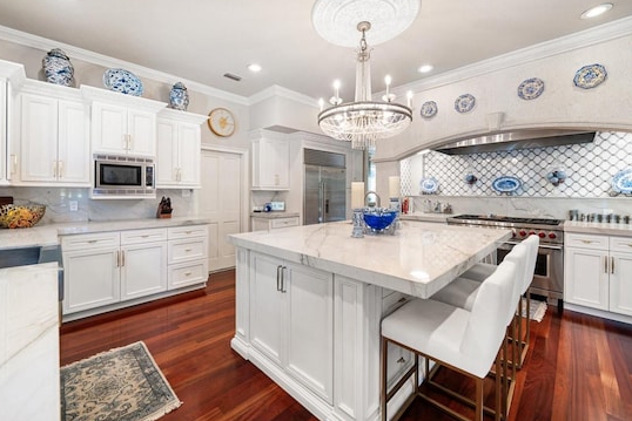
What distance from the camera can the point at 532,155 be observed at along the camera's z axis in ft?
12.4

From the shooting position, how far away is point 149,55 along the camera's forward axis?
3140mm

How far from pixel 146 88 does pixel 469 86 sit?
414 cm

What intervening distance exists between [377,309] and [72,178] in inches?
130

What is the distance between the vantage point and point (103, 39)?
2786 millimetres

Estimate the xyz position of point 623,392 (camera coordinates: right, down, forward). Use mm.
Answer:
(1923, 1133, 1896)

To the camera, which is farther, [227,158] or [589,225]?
[227,158]

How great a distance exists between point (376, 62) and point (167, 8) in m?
2.25

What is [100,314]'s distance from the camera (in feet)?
9.46

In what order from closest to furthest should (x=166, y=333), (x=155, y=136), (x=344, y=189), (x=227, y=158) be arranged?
(x=166, y=333)
(x=155, y=136)
(x=227, y=158)
(x=344, y=189)

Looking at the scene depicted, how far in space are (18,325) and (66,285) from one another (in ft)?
8.23

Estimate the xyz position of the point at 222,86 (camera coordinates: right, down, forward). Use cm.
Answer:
(-138, -185, 406)

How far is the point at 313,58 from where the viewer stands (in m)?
3.20

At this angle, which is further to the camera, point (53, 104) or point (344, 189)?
point (344, 189)

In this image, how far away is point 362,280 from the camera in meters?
1.32

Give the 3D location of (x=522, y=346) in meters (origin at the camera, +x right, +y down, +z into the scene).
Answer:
(1.61, 1.06, 2.32)

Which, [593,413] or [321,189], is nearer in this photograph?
[593,413]

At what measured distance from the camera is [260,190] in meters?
4.79

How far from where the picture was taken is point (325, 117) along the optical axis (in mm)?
2257

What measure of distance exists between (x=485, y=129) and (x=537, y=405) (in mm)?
2780

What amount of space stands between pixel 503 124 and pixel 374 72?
1659 mm

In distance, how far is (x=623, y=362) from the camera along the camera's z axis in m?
2.20

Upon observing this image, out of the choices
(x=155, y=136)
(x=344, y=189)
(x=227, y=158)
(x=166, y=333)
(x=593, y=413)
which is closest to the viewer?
(x=593, y=413)
